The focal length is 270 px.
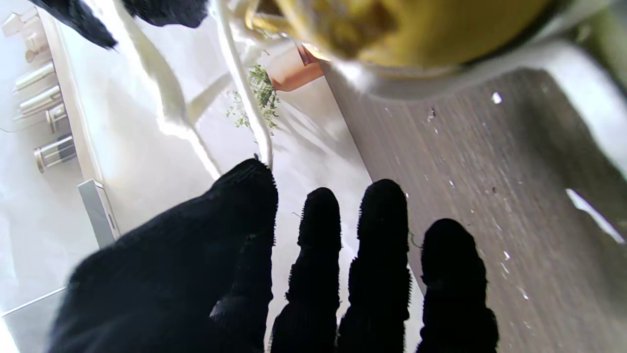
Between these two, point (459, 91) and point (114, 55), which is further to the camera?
point (114, 55)

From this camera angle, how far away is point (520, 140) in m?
0.093

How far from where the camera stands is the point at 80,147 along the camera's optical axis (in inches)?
23.08

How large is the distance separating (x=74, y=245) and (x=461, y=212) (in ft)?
2.433

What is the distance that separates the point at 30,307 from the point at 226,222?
817mm

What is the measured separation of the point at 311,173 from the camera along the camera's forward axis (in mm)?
531

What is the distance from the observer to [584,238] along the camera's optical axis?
82mm

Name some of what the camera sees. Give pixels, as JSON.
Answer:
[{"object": "yellow canvas sneaker", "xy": [417, 29]}]

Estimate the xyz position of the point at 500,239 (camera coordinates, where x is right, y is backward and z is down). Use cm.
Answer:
(9.8, -13.2, 2.4)

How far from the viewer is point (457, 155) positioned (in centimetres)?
14.0

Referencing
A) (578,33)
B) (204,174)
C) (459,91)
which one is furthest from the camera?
(204,174)

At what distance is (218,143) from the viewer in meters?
0.555

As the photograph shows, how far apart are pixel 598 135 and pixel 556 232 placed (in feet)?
0.141

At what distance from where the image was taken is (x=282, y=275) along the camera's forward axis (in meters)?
0.534

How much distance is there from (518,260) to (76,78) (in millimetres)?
823

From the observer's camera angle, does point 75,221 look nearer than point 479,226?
No

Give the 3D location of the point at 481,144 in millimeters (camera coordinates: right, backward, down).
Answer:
(77, -115, -20)

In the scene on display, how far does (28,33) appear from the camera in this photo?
1.998 feet
